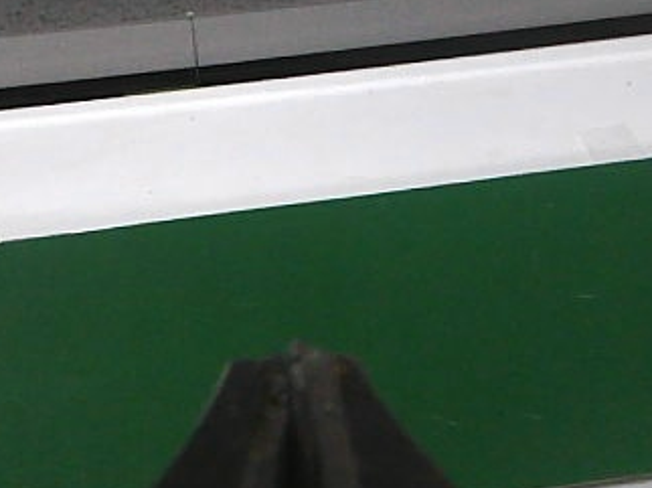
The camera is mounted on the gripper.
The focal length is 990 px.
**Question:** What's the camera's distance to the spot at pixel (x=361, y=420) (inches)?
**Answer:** About 3.7 in

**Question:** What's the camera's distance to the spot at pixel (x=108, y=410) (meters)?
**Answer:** About 0.377 m

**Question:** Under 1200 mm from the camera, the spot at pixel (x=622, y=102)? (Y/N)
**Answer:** Y

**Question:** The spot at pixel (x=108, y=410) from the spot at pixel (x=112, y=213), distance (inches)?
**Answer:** About 6.9 in

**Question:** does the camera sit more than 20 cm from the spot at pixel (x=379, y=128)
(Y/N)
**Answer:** Y

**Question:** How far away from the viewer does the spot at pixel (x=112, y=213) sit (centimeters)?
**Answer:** About 53.1 cm

